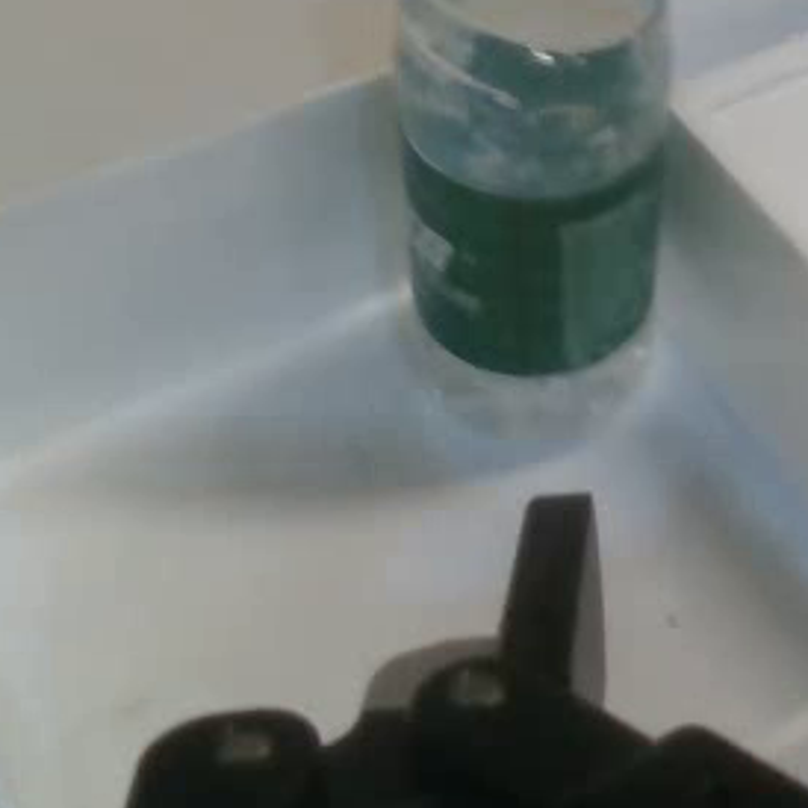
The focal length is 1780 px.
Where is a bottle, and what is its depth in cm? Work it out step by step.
Location: (535, 28)
Endpoints: (399, 64), (667, 64)
Span in the image = 667 - 399 = 268 px
True span ≈ 5.7 cm
Distance from the camera = focal length * true span / span in the image = 1780 * 5.7 / 268 = 37.9 cm
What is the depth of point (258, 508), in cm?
43.3
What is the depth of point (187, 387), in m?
0.456
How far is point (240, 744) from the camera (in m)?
0.120
